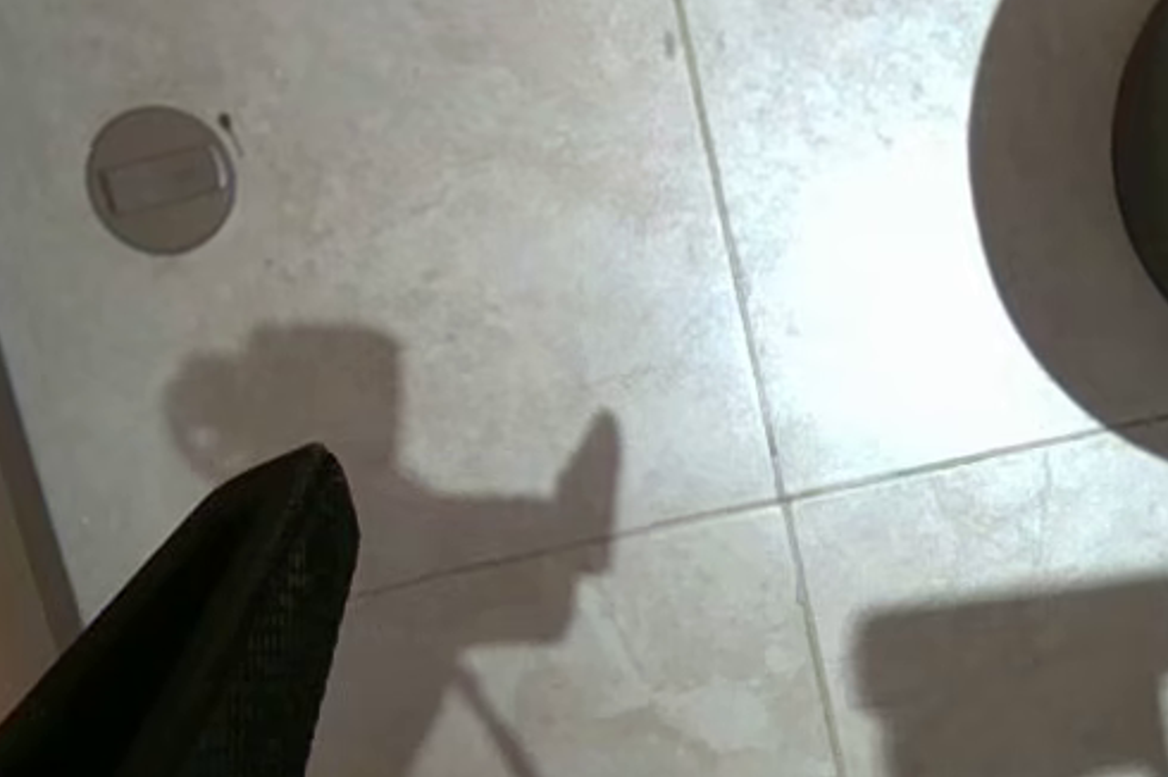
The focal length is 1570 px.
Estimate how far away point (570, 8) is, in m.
0.638
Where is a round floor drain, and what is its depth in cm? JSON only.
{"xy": [160, 158], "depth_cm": 63.4}
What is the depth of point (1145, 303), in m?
0.679
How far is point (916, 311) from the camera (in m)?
0.672
